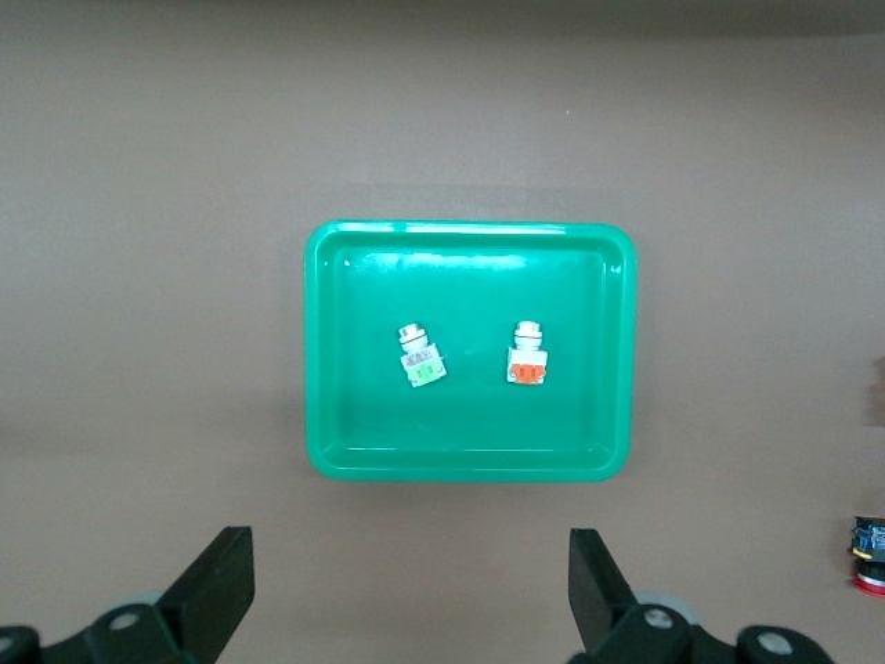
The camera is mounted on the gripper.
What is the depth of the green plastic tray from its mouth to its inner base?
around 29 mm
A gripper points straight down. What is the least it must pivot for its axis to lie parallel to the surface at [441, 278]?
around 90°
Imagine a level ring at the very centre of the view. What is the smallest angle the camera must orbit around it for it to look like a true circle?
around 4°
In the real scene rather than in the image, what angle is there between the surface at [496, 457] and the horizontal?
around 64°
